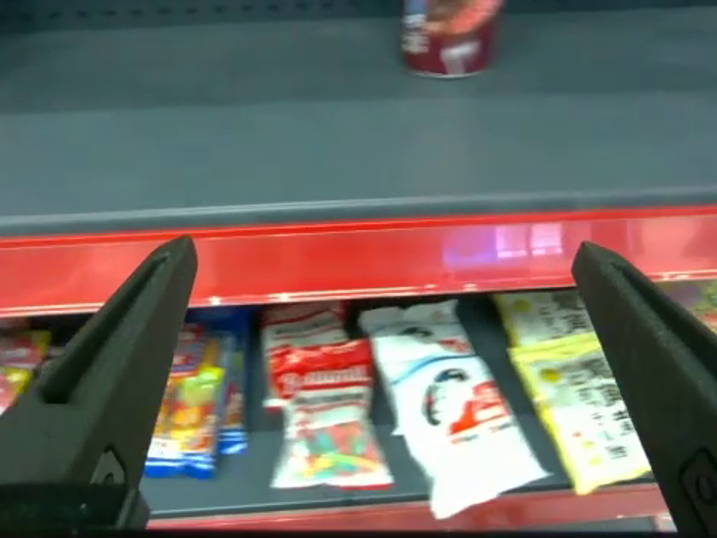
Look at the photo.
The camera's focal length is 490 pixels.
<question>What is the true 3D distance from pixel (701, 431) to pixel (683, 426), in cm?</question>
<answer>approximately 0.5 cm</answer>
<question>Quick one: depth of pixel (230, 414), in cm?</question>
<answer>approximately 57.8 cm</answer>
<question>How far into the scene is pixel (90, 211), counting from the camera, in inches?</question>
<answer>approximately 9.4 in</answer>
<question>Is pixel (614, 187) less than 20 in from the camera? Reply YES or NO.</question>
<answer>YES</answer>
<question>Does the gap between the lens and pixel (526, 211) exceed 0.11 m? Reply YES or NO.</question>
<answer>YES</answer>
